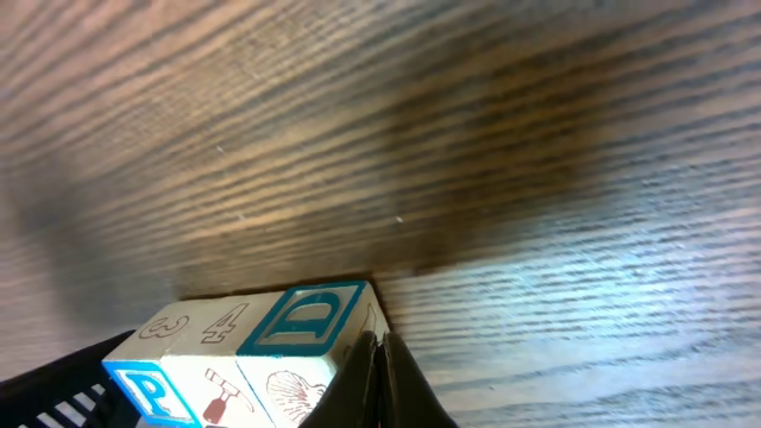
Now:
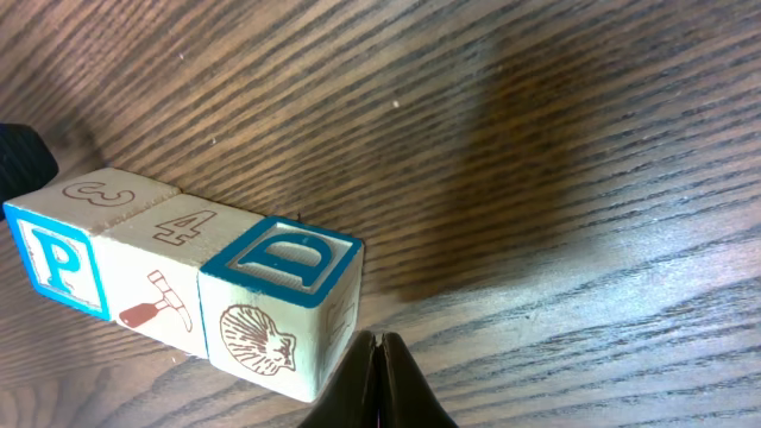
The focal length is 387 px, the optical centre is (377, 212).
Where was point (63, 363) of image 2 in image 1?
hidden
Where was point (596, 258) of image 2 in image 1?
[553, 356]
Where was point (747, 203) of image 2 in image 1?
[669, 337]
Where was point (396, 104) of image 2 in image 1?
[402, 219]
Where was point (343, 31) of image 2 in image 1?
[362, 158]
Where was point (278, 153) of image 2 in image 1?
[298, 237]
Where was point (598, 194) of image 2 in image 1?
[558, 311]
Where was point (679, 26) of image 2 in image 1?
[628, 208]
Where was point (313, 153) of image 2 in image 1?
[328, 242]
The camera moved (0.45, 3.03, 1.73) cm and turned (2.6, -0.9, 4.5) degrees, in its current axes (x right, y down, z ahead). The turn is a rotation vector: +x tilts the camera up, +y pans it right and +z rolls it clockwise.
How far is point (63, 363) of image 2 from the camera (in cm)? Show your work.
In image 1: hidden, so can't triangulate
Estimated depth ~ 19.4 cm
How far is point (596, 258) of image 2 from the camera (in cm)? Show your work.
In image 1: (553, 356)
Lens distortion: small
Without the rotation = (553, 356) rotated by (-2.6, 0.9, -4.5) degrees = (575, 363)
Disparity in y = 363 - 258 = 105 px
Pixels from centre = 363 - 212 = 151 px
Depth = (focal length * move down - pixels from centre * move ahead) / disparity = (387 * 3.03 - 151 * 1.73) / 105 = (1172.61 - 261.23) / 105 = 911.38 / 105 = 8.7 cm
